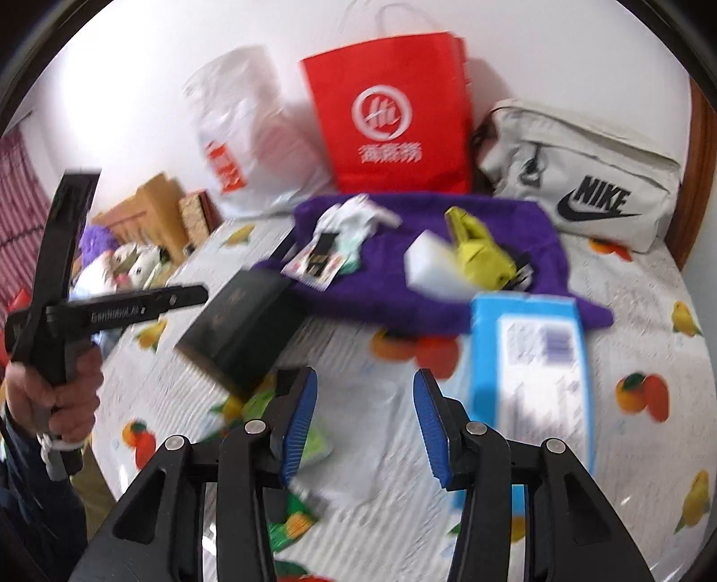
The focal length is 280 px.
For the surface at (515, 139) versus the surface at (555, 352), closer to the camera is the surface at (555, 352).
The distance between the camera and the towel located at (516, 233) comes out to 0.305 m.
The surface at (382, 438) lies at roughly 0.198 m from the camera.
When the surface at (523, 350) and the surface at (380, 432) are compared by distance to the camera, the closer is the surface at (523, 350).
